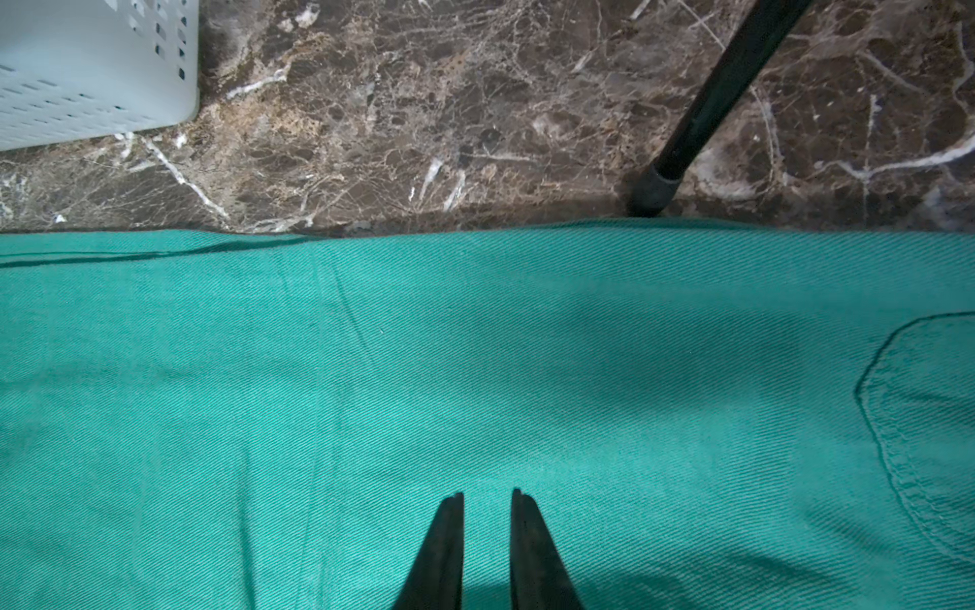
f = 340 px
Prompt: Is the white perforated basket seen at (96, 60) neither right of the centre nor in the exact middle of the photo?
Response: yes

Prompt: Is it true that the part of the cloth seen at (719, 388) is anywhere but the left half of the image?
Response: yes

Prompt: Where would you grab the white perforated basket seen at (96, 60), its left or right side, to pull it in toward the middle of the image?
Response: right

